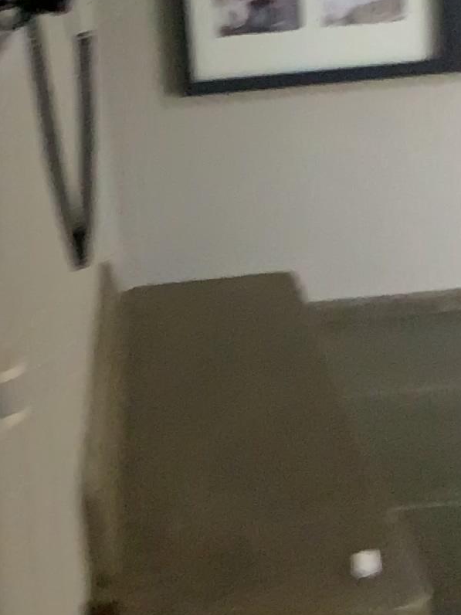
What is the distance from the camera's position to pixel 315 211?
14.4ft

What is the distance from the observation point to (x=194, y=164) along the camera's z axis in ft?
14.2

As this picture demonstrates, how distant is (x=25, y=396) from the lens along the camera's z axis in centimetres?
142

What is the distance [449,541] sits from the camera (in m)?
3.02

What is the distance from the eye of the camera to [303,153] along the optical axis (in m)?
4.33

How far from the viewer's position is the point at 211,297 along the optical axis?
3.35m

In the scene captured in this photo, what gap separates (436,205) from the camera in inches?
174

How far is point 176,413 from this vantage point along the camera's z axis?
2.68 metres
